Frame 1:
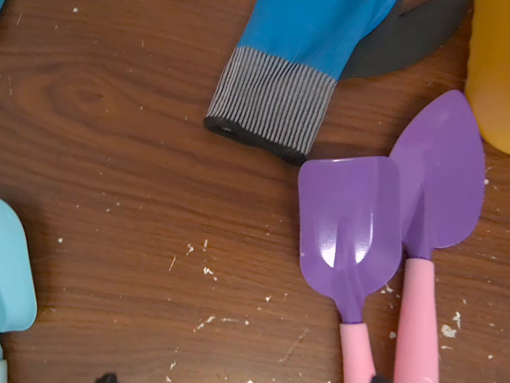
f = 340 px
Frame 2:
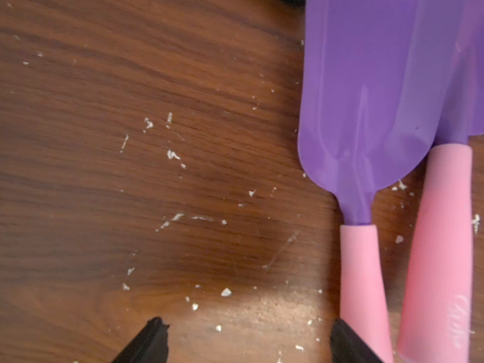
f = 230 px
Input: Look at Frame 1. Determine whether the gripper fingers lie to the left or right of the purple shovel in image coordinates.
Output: Left.
